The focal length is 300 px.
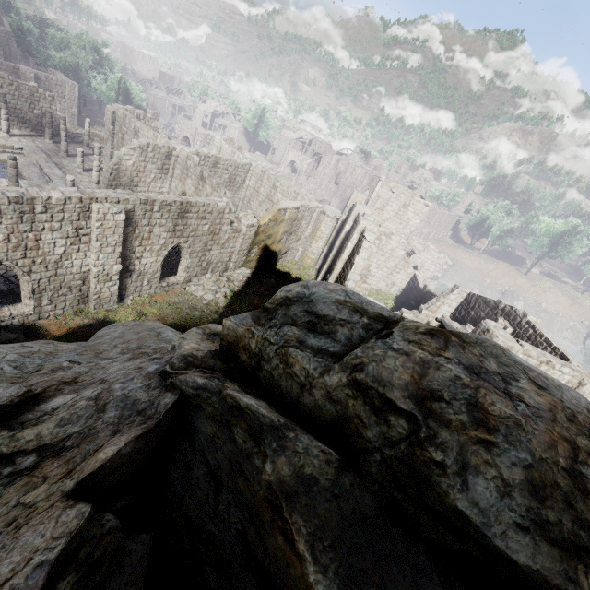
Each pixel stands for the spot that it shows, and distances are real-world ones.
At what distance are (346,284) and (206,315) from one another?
9327 mm

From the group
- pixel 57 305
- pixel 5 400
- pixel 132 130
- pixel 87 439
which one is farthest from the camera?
pixel 132 130

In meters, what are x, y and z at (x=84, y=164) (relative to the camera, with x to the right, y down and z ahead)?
(-22.37, -13.85, 31.33)

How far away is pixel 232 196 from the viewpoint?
33.2 metres

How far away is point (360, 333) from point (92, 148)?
45447 mm

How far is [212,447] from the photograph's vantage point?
240 cm

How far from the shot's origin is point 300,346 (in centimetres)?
243

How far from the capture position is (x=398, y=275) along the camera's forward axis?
31562 millimetres

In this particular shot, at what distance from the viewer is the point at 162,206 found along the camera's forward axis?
1600cm

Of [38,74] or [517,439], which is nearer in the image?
[517,439]

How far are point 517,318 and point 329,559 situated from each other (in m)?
19.9

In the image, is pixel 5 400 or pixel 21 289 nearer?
pixel 5 400

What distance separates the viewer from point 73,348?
203 inches

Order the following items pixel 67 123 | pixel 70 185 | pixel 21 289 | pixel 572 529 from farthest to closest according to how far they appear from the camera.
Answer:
1. pixel 67 123
2. pixel 70 185
3. pixel 21 289
4. pixel 572 529

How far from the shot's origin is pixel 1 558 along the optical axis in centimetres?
141

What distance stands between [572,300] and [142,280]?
238 feet

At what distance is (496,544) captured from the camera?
1.59m

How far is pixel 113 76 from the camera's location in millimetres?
46688

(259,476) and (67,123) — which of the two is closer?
(259,476)

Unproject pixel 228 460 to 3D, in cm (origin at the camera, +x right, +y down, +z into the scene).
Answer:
(-52, 128, 229)

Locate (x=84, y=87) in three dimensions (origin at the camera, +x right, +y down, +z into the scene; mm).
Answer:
(-35569, -35102, 49812)

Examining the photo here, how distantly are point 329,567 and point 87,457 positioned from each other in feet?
5.66

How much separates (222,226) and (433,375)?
20047 mm
